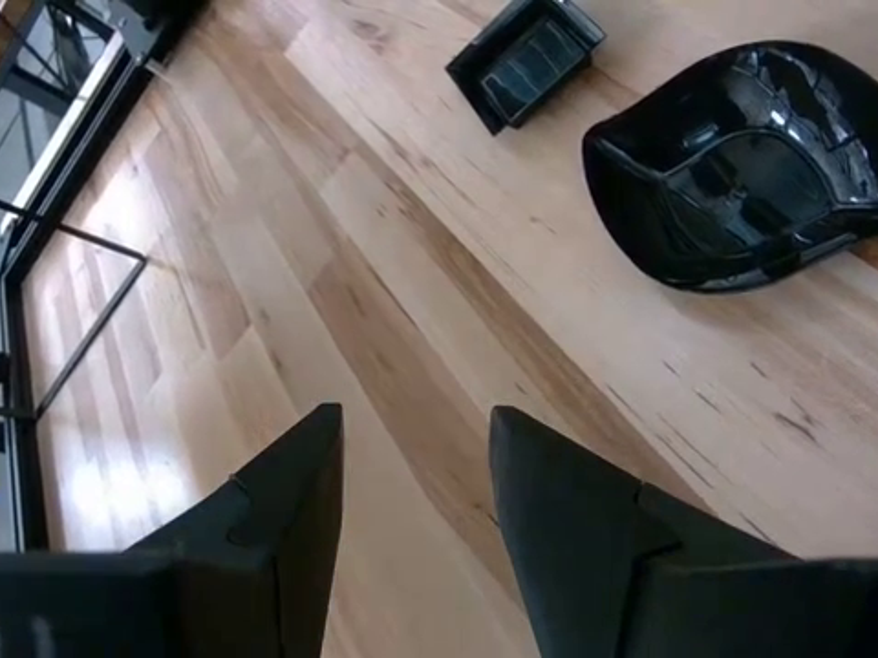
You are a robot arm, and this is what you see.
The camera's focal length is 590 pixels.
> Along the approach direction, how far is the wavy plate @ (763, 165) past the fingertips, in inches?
Around 4.2 in
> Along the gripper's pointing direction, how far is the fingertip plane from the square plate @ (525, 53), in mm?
Around 227 mm
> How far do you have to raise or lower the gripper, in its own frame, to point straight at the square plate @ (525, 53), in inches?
Up: 3.4 in
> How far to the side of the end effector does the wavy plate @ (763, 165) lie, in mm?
Right: 120 mm
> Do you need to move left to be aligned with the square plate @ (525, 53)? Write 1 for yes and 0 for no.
0
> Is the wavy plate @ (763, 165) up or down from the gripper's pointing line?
Up
